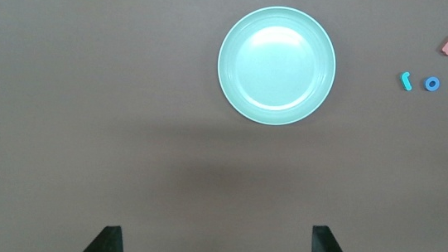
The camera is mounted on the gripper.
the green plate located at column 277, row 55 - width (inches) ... 7.7
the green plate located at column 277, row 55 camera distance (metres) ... 0.555
